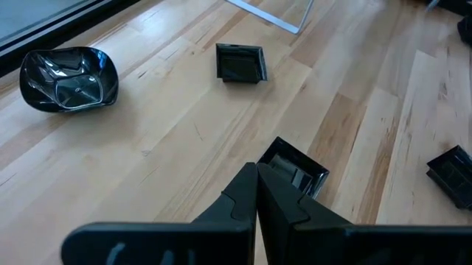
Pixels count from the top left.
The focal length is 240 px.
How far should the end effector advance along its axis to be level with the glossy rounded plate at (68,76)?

155 millimetres ahead.

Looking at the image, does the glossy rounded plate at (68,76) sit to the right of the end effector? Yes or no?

no

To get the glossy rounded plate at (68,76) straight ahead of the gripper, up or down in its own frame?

Shift up.

